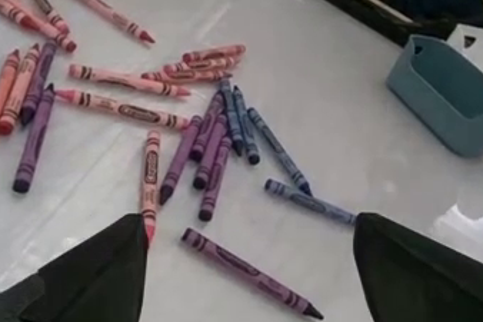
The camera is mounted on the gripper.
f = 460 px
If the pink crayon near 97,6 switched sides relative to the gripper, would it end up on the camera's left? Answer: no
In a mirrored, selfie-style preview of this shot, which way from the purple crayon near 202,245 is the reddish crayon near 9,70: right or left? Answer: right
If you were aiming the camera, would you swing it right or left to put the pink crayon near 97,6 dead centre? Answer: left
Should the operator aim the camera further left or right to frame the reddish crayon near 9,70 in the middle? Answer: left
